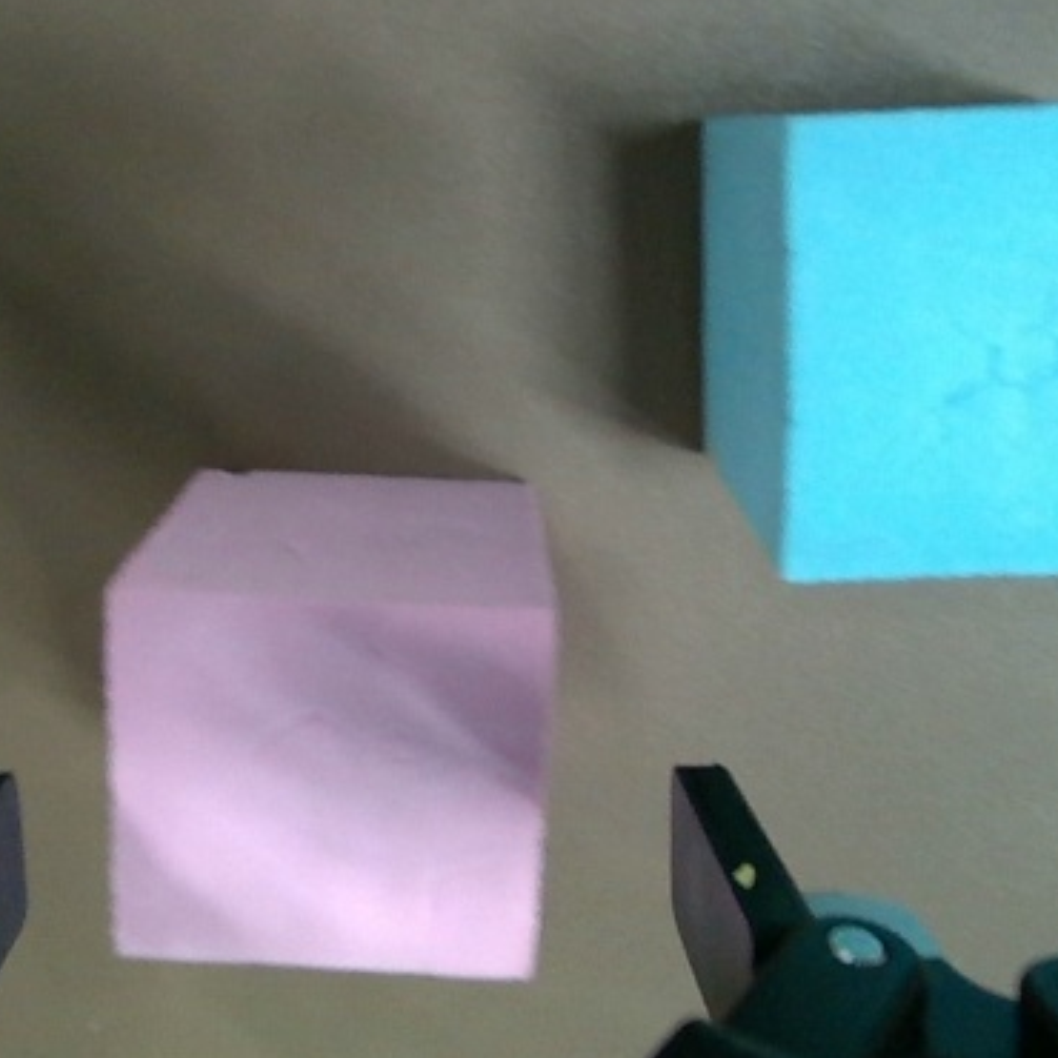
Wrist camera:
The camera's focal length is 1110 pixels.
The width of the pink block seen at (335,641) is 6.1 cm.
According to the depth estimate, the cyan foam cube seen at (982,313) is 13.8 cm from the camera.
